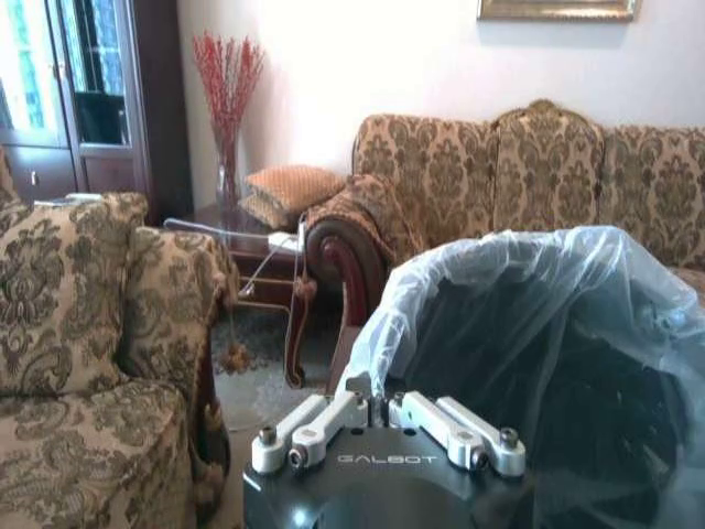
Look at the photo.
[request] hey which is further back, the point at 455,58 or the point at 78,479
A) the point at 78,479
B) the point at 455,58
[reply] B) the point at 455,58
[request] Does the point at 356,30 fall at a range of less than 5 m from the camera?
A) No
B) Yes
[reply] B) Yes
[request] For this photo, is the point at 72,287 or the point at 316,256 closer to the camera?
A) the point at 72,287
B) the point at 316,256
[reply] A) the point at 72,287
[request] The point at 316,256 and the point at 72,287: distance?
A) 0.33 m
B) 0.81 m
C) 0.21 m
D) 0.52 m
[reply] B) 0.81 m
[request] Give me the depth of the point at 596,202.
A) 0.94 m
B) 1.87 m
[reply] B) 1.87 m
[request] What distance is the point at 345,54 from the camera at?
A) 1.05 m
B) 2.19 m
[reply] B) 2.19 m
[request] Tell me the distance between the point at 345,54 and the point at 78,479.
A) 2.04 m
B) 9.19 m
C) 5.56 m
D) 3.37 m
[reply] A) 2.04 m
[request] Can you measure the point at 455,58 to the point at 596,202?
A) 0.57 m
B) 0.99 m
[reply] B) 0.99 m
